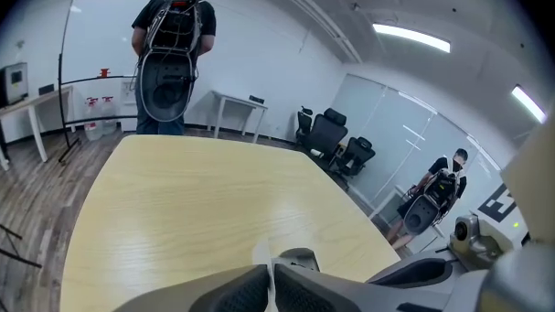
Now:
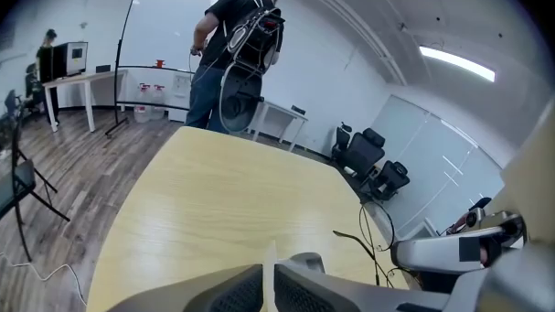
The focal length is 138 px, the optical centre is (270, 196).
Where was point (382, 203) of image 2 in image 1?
[352, 178]
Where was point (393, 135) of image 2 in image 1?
[354, 112]
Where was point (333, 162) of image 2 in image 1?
[299, 147]
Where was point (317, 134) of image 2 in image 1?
[279, 121]
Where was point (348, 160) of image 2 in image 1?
[313, 142]
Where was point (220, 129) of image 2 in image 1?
[173, 130]
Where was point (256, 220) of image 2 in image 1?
[229, 233]
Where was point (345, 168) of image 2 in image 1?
[311, 151]
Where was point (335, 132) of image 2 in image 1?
[296, 116]
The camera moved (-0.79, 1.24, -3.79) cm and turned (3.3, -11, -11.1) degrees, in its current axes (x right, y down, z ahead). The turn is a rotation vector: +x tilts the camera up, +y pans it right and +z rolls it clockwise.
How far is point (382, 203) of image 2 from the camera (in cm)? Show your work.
Match in image 1: (352, 178)
Lens distortion: too large to triangulate
Depth ≈ 268.3 cm
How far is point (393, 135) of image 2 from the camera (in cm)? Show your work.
Match in image 1: (354, 112)
Lens distortion: too large to triangulate
Depth ≈ 250.3 cm
